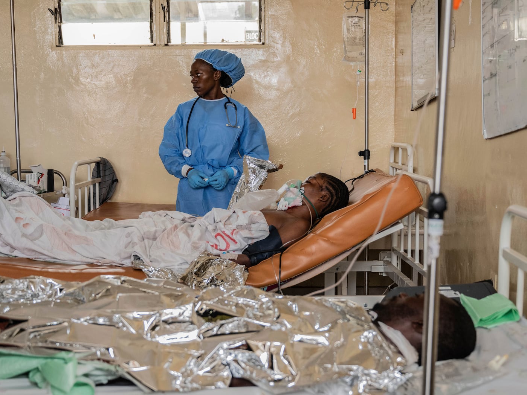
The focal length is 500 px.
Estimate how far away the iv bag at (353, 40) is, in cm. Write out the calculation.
Edge pixels: (353, 14), (353, 62)
Physical size ~ 30.4 cm
Apparent size = 62 - 14 = 48 px
Depth = focal length * physical size / apparent size = 500 * 30.4 / 48 = 316.7 cm
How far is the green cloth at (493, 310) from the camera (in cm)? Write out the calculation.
Edge pixels: (460, 294), (519, 319)
Physical size ~ 18.1 cm
Apparent size = sqrt((519 - 460)**2 + (319 - 294)**2) = 64 px
Depth = focal length * physical size / apparent size = 500 * 18.1 / 64 = 141.4 cm
